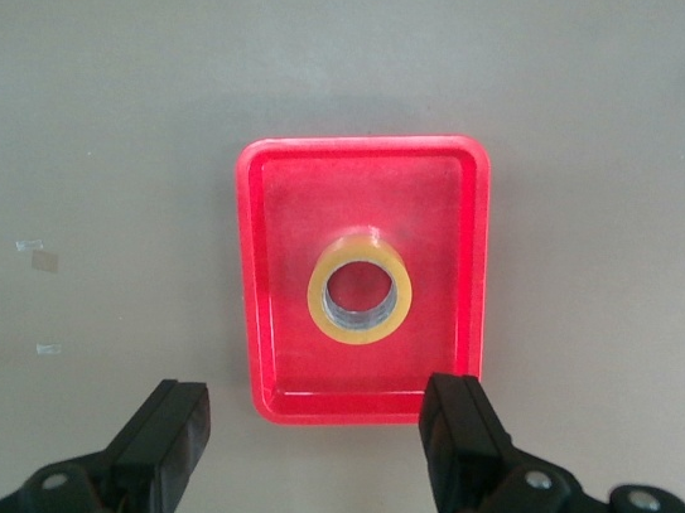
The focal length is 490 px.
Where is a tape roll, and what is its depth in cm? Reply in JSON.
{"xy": [345, 325], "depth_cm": 53.2}
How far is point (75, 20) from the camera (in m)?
0.508
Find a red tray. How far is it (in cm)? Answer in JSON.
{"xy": [401, 199], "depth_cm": 54.2}
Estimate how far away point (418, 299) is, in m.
0.568
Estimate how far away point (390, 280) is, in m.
0.564
